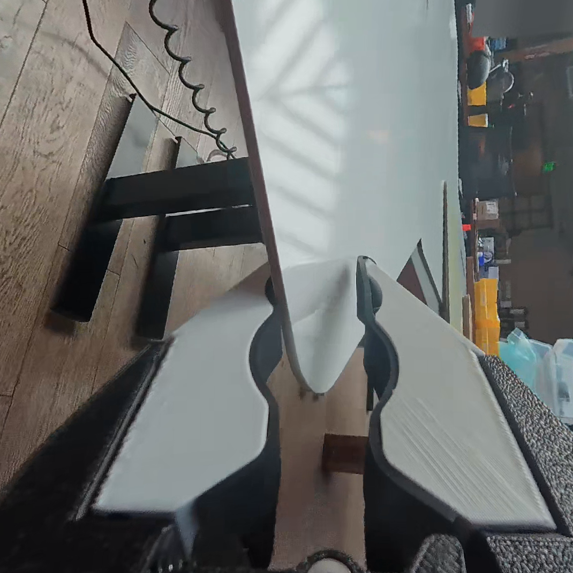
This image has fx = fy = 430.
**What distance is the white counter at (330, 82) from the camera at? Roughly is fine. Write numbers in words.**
Fourteen centimetres.

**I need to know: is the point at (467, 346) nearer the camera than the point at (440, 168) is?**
Yes.

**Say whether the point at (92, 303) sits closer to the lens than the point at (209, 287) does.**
Yes.

